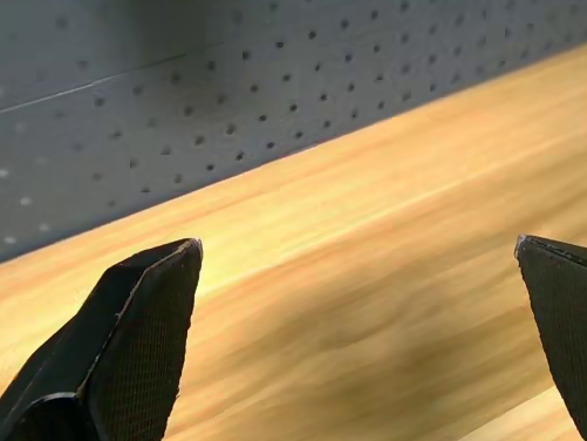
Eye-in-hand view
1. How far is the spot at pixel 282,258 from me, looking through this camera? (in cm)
28.5 centimeters
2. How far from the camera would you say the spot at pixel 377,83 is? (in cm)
37.3 centimeters
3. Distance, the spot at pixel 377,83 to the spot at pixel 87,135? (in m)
0.223 meters
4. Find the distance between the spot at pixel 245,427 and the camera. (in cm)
21.5 centimeters
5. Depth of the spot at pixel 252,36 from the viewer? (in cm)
31.8 centimeters
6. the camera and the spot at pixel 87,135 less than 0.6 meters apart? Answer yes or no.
yes
